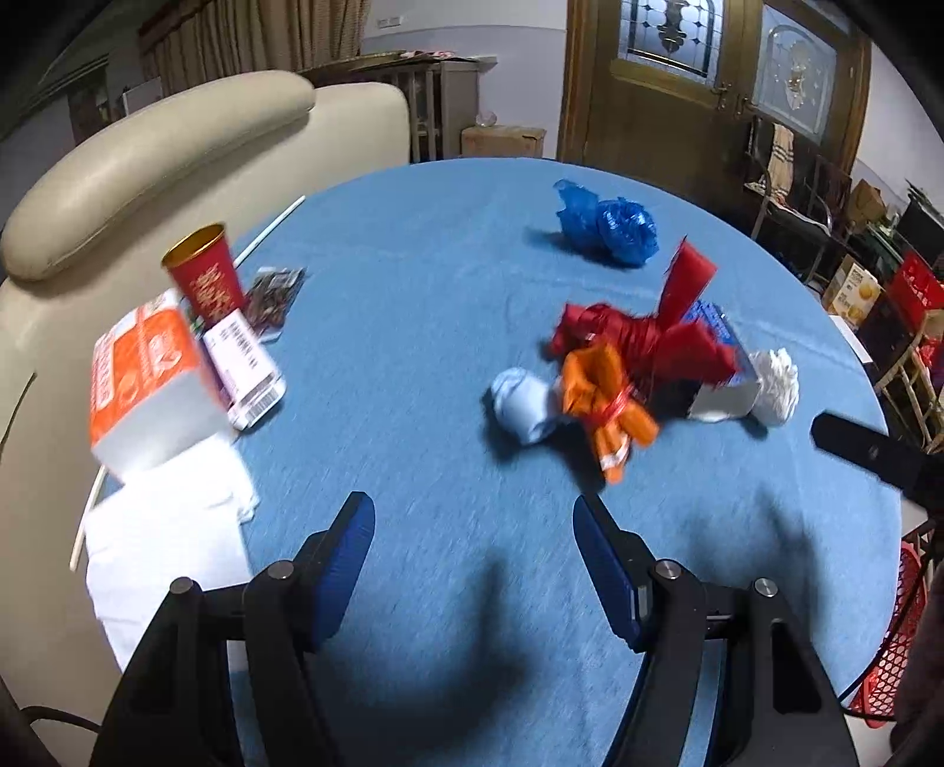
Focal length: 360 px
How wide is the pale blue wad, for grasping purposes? ~34 mm.
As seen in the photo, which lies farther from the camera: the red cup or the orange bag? The red cup.
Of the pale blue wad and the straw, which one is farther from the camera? The straw.
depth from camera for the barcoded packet ~218 mm.
